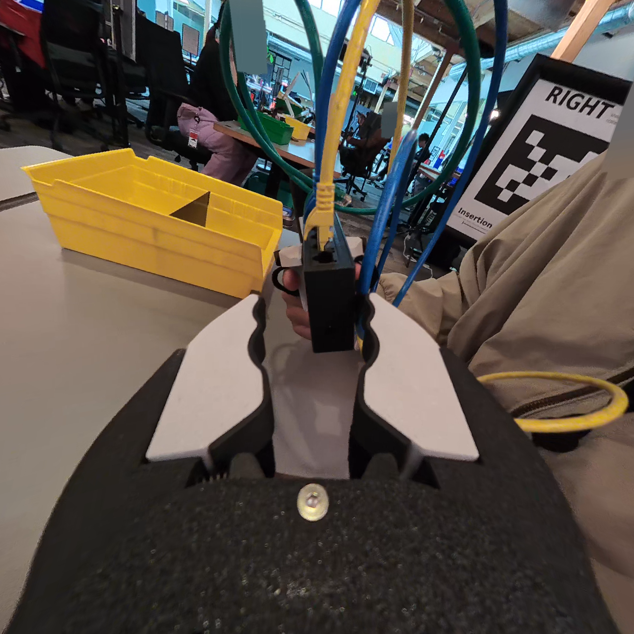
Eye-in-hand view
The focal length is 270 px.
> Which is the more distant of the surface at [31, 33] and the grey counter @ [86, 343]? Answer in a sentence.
Comparing the surface at [31, 33] with the grey counter @ [86, 343], the object at greater depth is the surface at [31, 33].
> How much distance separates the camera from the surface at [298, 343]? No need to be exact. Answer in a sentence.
The distance from the camera to the surface at [298, 343] is 385 millimeters.
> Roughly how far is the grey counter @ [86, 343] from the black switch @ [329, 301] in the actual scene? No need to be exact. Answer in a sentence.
The direct distance between the grey counter @ [86, 343] and the black switch @ [329, 301] works out to 290 millimeters.
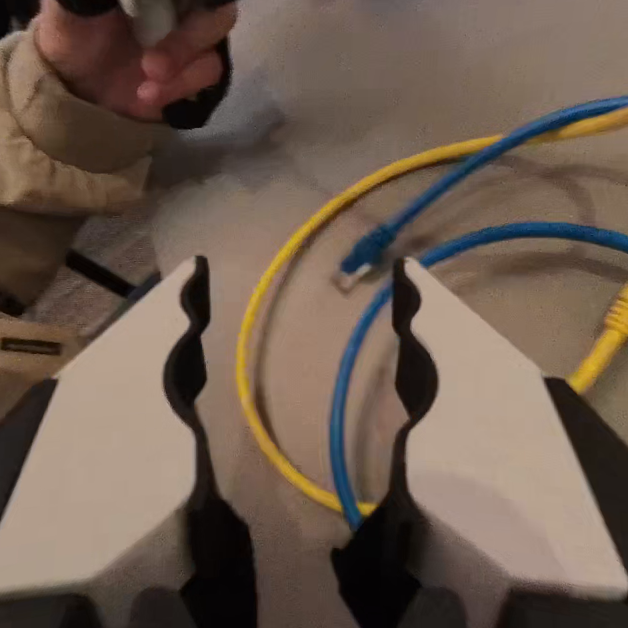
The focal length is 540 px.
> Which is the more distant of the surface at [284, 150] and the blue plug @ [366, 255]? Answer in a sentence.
Comparing the surface at [284, 150] with the blue plug @ [366, 255], the object at greater depth is the surface at [284, 150].
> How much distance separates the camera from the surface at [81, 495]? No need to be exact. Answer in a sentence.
The distance from the camera to the surface at [81, 495] is 72 millimeters.
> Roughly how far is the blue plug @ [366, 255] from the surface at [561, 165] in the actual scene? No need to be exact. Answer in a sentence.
The direct distance between the blue plug @ [366, 255] and the surface at [561, 165] works out to 93 millimeters.
